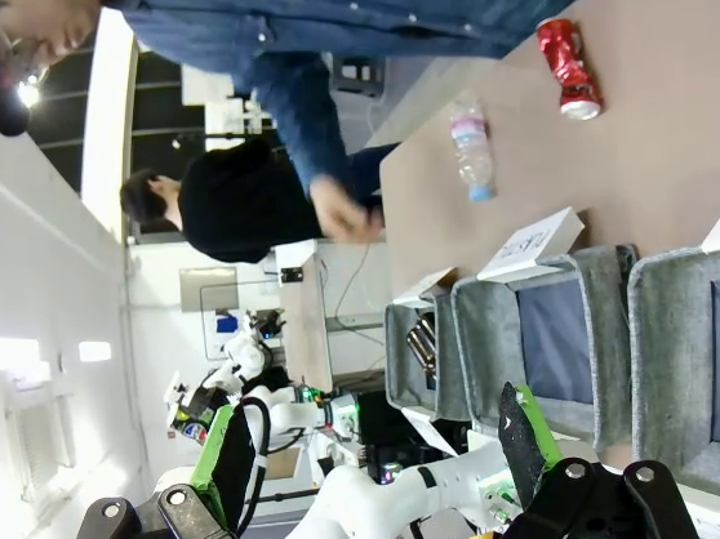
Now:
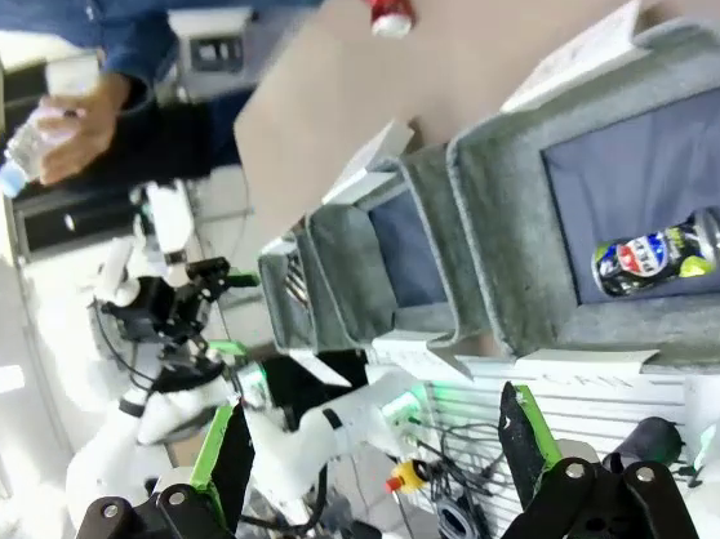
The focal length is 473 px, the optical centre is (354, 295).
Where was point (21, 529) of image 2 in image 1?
[75, 499]
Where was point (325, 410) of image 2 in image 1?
[421, 468]
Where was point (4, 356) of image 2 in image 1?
[97, 332]
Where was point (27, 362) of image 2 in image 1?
[118, 341]
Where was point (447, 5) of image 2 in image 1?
[638, 103]
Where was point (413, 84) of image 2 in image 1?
[589, 175]
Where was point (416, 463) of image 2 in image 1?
[495, 536]
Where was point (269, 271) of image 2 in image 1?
[394, 321]
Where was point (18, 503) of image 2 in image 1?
[78, 474]
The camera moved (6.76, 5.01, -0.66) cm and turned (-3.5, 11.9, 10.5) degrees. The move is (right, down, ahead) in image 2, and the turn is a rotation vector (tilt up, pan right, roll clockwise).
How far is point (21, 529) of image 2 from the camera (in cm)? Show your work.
Match in image 1: (75, 499)
Lens distortion: too large to triangulate
Estimated depth: about 221.5 cm
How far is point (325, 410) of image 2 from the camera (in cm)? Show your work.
Match in image 1: (421, 468)
Lens distortion: too large to triangulate
Estimated depth: about 97.5 cm
